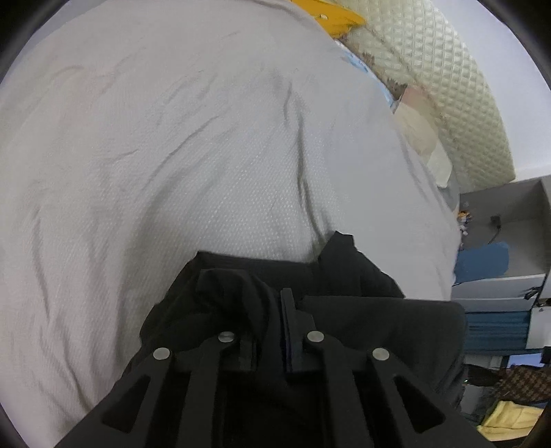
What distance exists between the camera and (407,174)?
537 millimetres

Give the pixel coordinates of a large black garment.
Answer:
[357,276]

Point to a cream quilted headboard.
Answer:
(447,86)

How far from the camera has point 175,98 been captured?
24.7 centimetres

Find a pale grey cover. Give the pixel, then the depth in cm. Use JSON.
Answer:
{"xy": [172, 155], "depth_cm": 24.4}

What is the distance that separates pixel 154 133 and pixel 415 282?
707 mm

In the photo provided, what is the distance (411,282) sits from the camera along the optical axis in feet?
1.660

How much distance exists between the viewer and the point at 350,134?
0.418m

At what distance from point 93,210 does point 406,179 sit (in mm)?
729

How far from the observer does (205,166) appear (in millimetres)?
267

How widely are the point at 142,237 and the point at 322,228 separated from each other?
0.273 meters

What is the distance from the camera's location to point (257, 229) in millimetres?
296

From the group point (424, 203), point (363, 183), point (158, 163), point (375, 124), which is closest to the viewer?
point (158, 163)

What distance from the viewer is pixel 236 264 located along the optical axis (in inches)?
9.63

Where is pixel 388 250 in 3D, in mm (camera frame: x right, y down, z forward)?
(273, 23, 453)

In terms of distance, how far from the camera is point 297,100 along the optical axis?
0.350 m

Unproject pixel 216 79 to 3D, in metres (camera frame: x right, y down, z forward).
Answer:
(-0.100, -0.281, 0.279)

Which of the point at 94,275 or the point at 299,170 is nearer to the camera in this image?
the point at 94,275

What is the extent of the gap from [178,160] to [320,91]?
0.357 metres

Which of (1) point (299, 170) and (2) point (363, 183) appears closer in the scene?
(1) point (299, 170)
